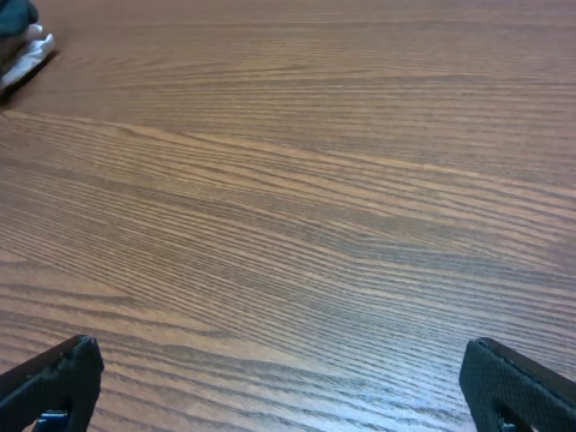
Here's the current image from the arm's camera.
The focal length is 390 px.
Query: distance camera the point at 544,331
(A) 8.0 in
(B) 29.3 in
(C) 12.3 in
(D) 19.0 in
Result: (A) 8.0 in
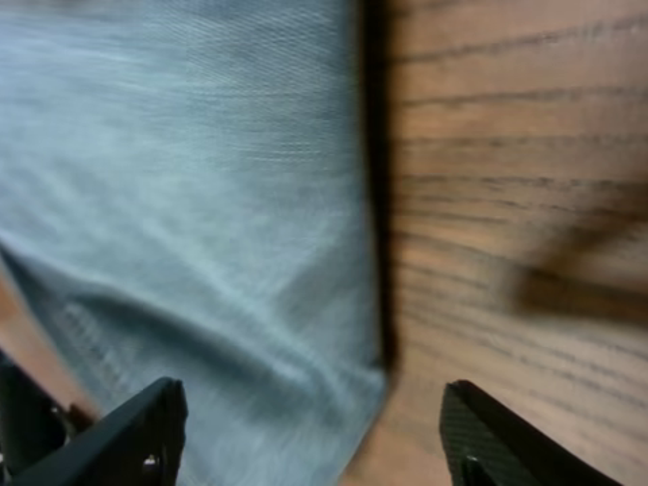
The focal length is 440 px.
Query: distance camera the point at 475,154
(A) 3.5 in
(B) 8.3 in
(C) 5.4 in
(D) 2.3 in
Result: (A) 3.5 in
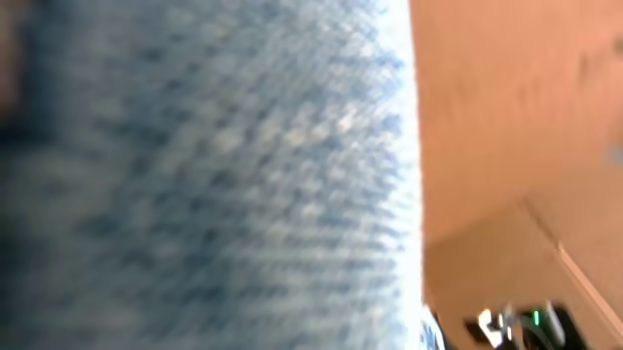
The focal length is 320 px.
Query: distance camera the point at 115,263
(A) 2.0 in
(B) 1.2 in
(C) 0.7 in
Result: (A) 2.0 in
